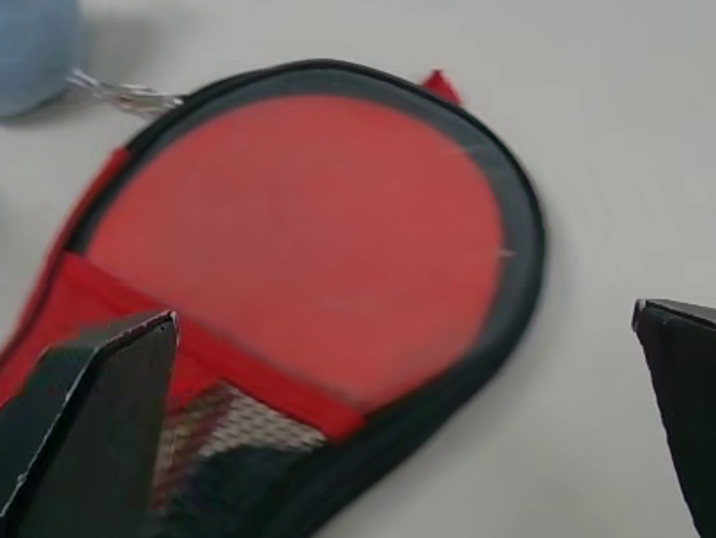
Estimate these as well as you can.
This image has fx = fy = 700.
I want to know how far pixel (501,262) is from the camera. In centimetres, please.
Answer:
Roughly 25.2 cm from the viewpoint.
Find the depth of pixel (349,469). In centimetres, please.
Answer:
The camera is 20.9 cm from pixel (349,469).
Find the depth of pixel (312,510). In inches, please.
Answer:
Pixel (312,510) sits about 7.9 in away.
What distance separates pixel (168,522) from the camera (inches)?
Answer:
Its depth is about 7.7 in.
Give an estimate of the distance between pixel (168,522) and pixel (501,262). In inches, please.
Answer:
The distance is about 5.5 in.
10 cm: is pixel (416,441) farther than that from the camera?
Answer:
Yes.
